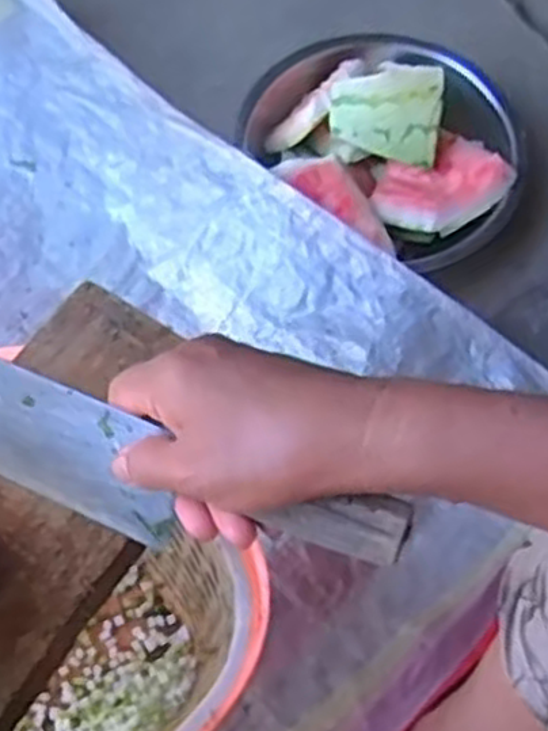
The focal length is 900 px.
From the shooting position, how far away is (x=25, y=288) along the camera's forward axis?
880 mm

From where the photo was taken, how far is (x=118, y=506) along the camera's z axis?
422 mm

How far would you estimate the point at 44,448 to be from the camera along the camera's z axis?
0.430 m

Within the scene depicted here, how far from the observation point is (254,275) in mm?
847

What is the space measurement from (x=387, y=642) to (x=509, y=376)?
252 millimetres

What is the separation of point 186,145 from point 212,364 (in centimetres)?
58.0

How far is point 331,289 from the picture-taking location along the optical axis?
82.6cm

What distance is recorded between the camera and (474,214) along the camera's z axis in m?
0.890

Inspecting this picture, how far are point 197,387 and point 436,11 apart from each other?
818mm

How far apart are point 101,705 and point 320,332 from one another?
37.5cm

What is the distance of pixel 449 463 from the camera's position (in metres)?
0.329

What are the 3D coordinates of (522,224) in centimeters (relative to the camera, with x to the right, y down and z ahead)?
(24.1, -13.3, 96.5)

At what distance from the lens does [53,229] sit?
90.9 cm

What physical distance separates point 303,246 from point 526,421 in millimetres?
524

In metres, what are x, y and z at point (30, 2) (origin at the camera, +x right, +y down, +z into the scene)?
(-0.258, -0.374, 0.979)

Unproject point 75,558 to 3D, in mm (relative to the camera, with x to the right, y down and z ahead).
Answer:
(-117, 114, 512)

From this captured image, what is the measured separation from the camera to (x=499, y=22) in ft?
3.464
